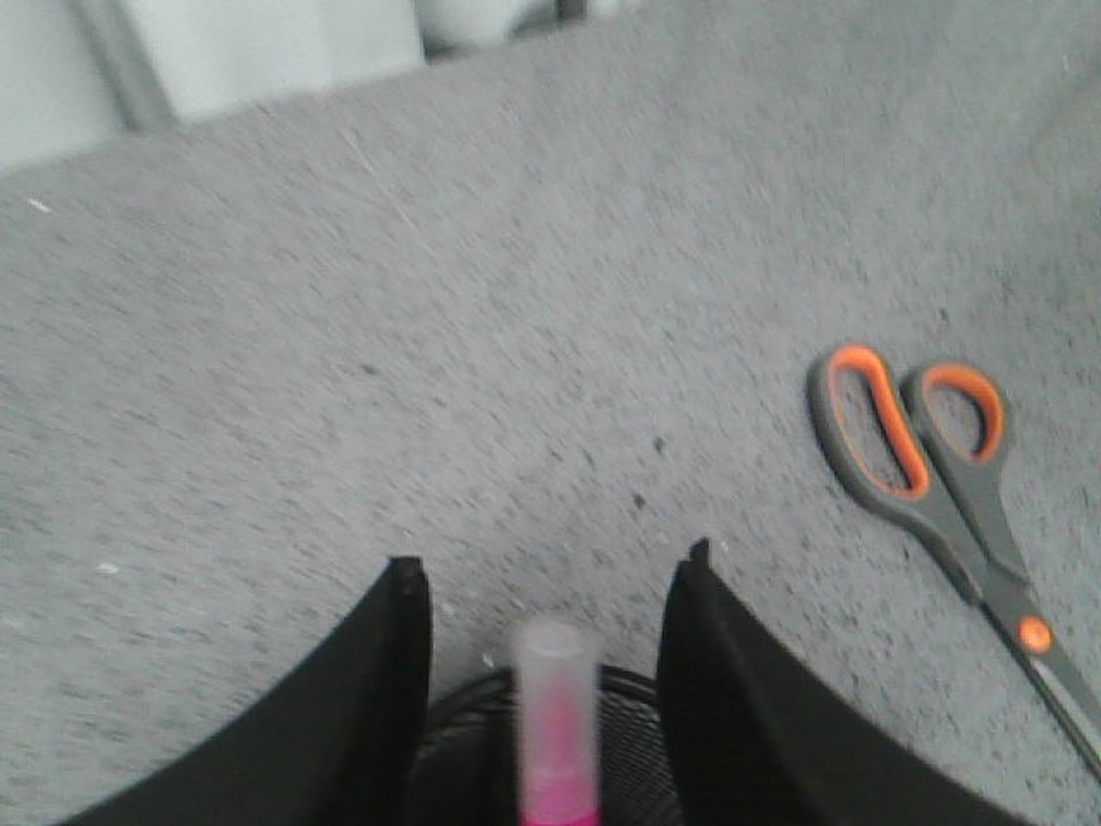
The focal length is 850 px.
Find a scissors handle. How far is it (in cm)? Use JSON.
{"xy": [919, 506], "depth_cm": 30.3}
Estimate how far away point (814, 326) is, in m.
0.362
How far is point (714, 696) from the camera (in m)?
0.089
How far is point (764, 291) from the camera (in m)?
0.371
